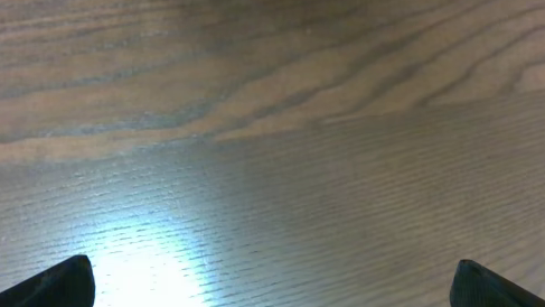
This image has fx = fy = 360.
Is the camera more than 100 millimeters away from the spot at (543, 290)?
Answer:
yes
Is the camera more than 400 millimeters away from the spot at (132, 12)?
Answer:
no
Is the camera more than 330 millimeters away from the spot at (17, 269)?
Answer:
no
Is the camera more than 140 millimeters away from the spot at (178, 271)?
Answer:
yes
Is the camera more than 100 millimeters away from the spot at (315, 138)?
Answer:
yes
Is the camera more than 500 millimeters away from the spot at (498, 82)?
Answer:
no
